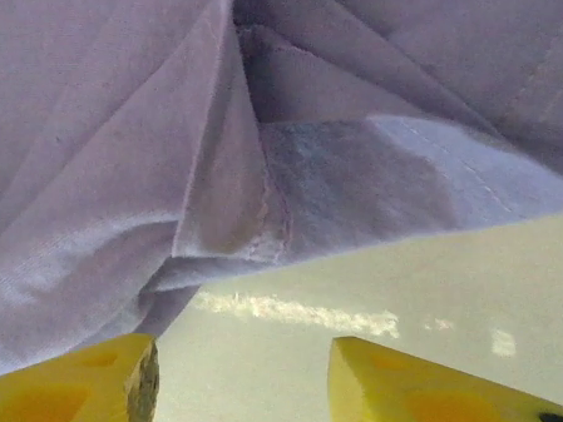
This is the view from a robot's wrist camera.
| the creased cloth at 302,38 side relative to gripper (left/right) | right |
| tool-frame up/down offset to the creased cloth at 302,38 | up 51 millimeters |
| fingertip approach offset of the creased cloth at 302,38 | 47 millimeters |
